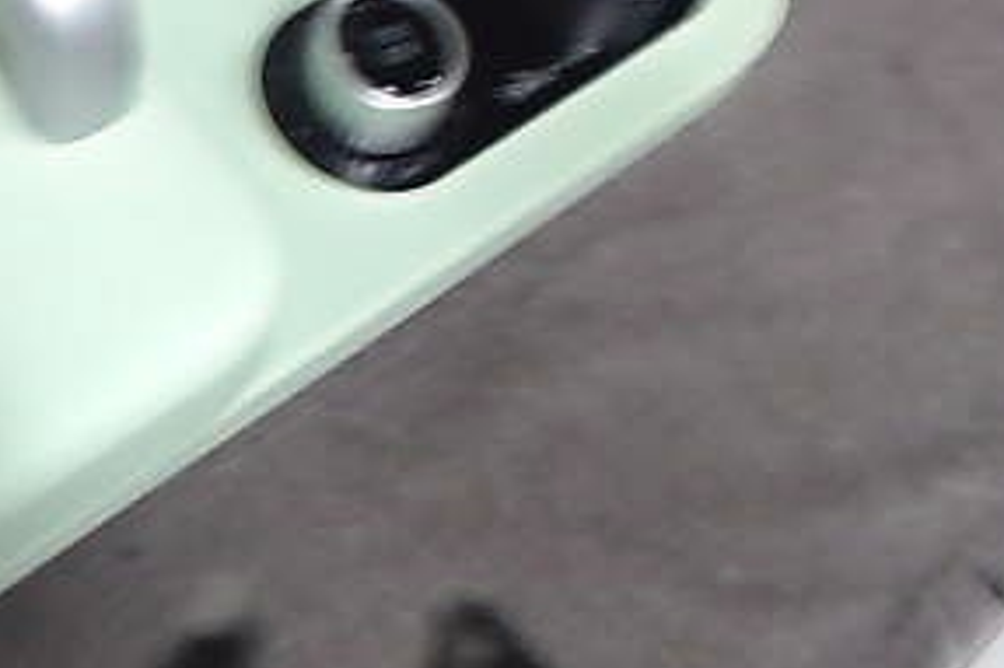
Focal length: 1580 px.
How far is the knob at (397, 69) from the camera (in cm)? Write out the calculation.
Actual size ≈ 3.6 cm
Edge pixels: (302, 69), (470, 69)
Size in the image = 470 − 302 = 168 px
Depth = focal length × actual size / size in the image = 1580 × 3.6 / 168 = 33.9 cm
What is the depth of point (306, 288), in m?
0.32
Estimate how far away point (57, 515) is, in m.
0.28
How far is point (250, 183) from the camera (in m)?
0.33
